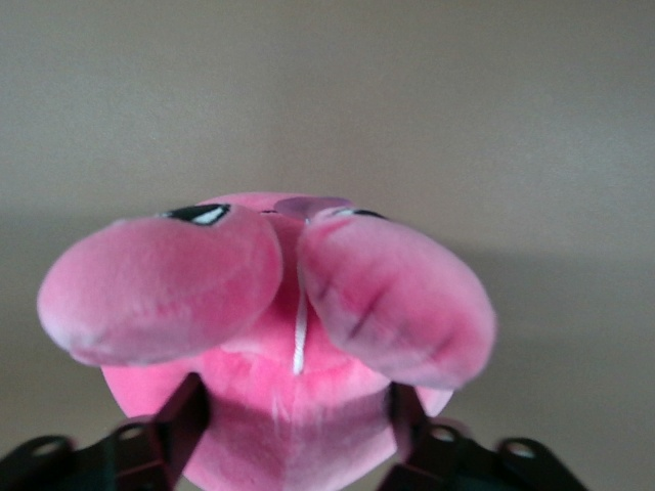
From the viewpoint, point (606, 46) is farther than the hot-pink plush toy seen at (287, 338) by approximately 12.7 cm.
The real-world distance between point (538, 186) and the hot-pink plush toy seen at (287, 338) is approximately 21.8 cm.
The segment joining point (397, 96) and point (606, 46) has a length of 13.8 cm.
